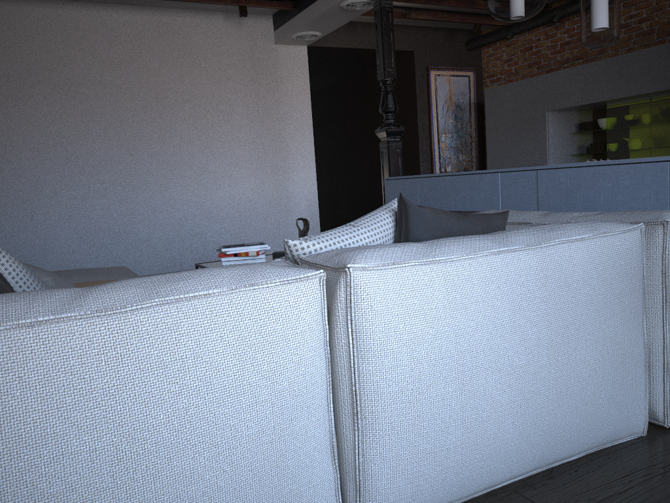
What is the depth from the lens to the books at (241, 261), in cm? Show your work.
Edges: (221, 262), (265, 259)
Physical span across the view ≈ 26.0 cm
Span in the image = √((265 − 221)² + (262 − 259)²) = 44 px
Focal length ≈ 580 px
Depth = focal length × physical span ÷ span in the image = 580 × 26.0 ÷ 44 = 342.7 cm
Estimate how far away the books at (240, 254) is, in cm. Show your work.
Edges: (218, 256), (265, 252)
Physical span across the view ≈ 27.9 cm
Span in the image = √((265 − 218)² + (256 − 252)²) = 47 px
Depth = focal length × physical span ÷ span in the image = 580 × 27.9 ÷ 47 = 344.3 cm
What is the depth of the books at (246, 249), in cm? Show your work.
Edges: (217, 250), (270, 248)
Physical span across the view ≈ 31.2 cm
Span in the image = √((270 − 217)² + (250 − 248)²) = 53 px
Depth = focal length × physical span ÷ span in the image = 580 × 31.2 ÷ 53 = 341.4 cm
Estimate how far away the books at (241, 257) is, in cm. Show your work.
Edges: (218, 258), (265, 254)
Physical span across the view ≈ 27.6 cm
Span in the image = √((265 − 218)² + (258 − 254)²) = 47 px
Depth = focal length × physical span ÷ span in the image = 580 × 27.6 ÷ 47 = 340.6 cm
